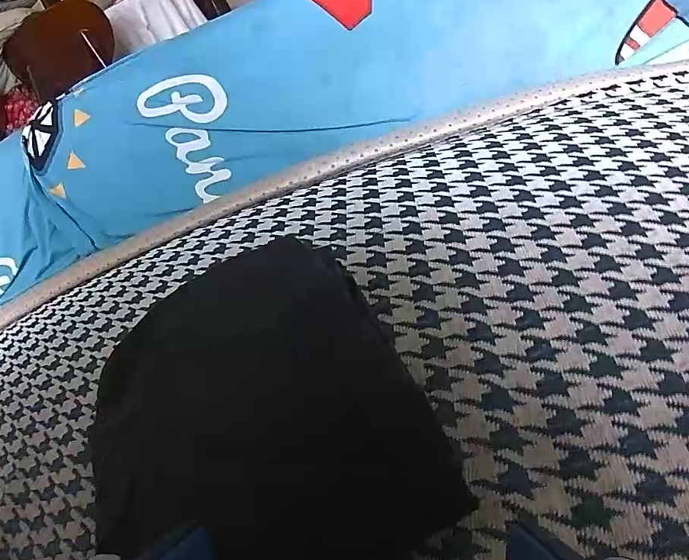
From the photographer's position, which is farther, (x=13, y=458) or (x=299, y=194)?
(x=299, y=194)

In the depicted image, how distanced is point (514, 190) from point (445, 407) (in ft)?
0.593

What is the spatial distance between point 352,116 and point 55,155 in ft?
0.989

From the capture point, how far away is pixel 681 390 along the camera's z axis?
0.646ft

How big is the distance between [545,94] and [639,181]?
170 mm

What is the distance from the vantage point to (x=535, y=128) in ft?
1.399

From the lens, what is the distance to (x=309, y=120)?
504 millimetres

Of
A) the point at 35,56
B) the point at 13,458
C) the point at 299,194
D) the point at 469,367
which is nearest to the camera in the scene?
the point at 469,367

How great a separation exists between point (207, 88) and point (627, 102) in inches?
14.39

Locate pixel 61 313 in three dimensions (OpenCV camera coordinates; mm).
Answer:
(-268, 21, 495)

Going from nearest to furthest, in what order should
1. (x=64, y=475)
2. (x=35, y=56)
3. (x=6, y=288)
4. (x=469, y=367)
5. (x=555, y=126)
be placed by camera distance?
(x=469, y=367) → (x=64, y=475) → (x=555, y=126) → (x=6, y=288) → (x=35, y=56)

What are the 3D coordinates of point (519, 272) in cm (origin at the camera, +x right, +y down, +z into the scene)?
(9.4, -0.6, 29.7)

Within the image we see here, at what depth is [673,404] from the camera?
0.634ft

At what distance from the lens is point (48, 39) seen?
1.486 metres

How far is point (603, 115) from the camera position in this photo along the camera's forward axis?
0.408 metres

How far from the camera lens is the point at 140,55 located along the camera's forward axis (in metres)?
0.514

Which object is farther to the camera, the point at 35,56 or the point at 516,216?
the point at 35,56

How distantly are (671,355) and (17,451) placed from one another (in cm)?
41.2

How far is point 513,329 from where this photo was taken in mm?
265

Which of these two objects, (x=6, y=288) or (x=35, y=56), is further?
(x=35, y=56)

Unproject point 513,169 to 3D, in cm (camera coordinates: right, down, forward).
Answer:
(11.6, -8.0, 38.2)

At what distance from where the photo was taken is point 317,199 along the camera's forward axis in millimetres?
450

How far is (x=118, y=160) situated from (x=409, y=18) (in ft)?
0.988
